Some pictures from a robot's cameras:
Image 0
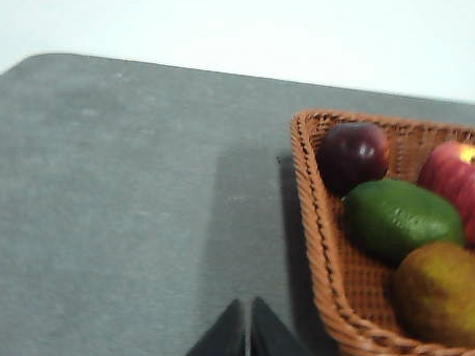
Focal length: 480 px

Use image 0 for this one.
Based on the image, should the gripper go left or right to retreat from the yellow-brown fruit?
left
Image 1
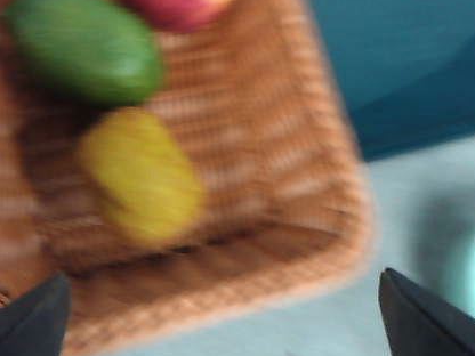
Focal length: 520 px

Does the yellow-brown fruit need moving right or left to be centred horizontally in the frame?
right
